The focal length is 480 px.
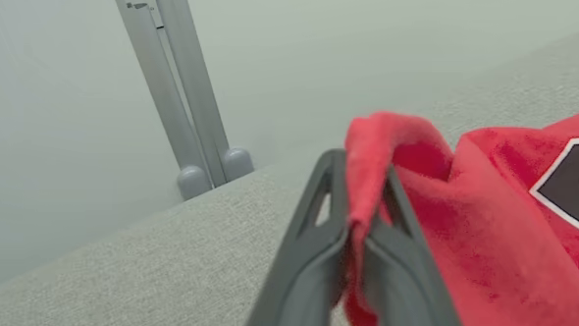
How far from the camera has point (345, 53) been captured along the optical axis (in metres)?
0.731

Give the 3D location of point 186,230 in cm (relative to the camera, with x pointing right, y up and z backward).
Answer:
(-6.6, -4.4, -32.4)

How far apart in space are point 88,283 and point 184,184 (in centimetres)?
39.6

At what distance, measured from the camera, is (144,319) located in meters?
0.266

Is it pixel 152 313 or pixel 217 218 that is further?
pixel 217 218

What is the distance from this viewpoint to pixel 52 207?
64.2cm

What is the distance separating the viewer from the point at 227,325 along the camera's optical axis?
251 mm

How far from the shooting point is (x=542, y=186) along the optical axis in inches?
8.32

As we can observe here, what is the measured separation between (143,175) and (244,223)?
1.299 ft

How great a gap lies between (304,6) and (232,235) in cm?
44.9

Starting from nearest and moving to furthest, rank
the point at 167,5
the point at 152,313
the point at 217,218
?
1. the point at 152,313
2. the point at 217,218
3. the point at 167,5

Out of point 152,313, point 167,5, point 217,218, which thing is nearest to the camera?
point 152,313

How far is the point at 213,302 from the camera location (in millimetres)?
265

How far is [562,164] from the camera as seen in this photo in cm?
21.3

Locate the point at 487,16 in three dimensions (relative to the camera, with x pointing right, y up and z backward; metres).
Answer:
(0.357, 0.265, -0.822)

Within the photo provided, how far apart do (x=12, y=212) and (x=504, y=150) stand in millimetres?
606

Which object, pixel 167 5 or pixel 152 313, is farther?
pixel 167 5

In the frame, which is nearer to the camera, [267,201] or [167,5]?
[267,201]

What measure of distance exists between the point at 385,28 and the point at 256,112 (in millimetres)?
245

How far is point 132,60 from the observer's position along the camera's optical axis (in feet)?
1.978

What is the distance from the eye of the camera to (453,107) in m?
0.407

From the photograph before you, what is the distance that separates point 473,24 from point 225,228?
0.684 m

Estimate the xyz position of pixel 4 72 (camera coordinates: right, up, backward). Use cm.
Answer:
(-31.2, 10.1, -54.9)
